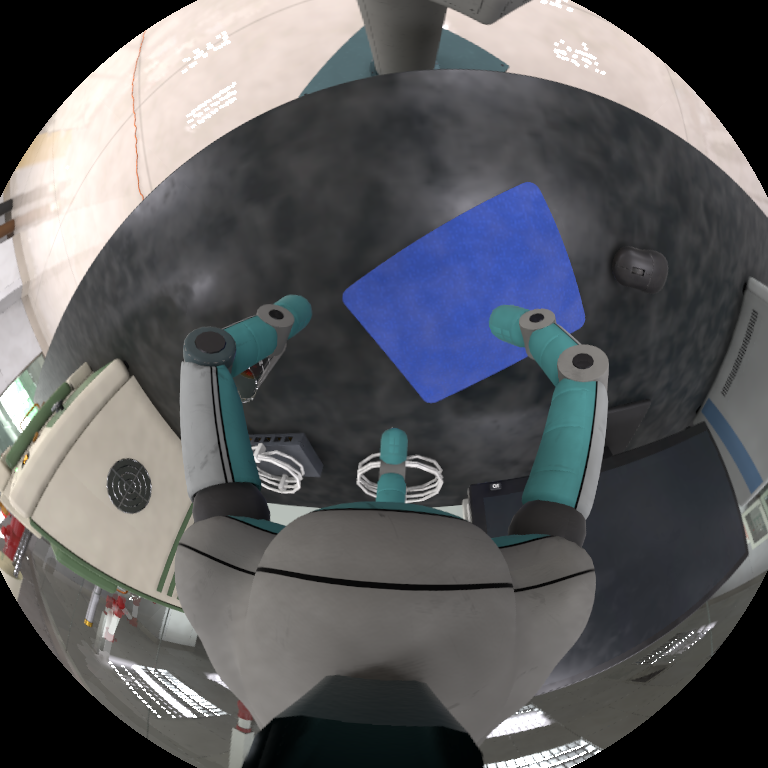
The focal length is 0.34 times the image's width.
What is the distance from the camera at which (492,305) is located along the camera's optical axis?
0.889 feet

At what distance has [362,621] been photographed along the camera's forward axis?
0.018 m

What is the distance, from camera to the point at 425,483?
50.5cm

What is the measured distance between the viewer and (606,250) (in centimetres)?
20.4

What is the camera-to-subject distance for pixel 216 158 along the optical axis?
0.564 feet

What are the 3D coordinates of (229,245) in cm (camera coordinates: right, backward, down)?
(-19.0, -24.5, -17.1)

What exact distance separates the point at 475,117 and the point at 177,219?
1.238ft

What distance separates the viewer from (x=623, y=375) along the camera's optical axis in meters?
0.308

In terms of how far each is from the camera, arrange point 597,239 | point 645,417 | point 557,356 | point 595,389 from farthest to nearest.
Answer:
point 645,417 → point 597,239 → point 557,356 → point 595,389

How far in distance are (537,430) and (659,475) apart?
0.270 meters

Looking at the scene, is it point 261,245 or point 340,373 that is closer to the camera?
point 261,245

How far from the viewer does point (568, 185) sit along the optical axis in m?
0.170

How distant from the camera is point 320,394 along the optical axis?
0.380 metres

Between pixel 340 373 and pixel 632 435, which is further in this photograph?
pixel 632 435

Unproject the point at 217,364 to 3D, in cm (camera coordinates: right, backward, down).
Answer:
(-6.0, -7.9, -0.7)

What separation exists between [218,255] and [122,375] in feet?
1.337

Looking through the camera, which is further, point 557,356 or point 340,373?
point 340,373

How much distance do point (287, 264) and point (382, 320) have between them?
132mm

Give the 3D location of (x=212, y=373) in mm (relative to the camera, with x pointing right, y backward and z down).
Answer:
(-57, -73, -4)

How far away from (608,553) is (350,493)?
1.761 ft

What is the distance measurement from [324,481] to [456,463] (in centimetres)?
29.2

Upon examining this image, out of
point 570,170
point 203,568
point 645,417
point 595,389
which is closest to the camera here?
point 203,568

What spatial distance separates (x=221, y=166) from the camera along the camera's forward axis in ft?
0.591
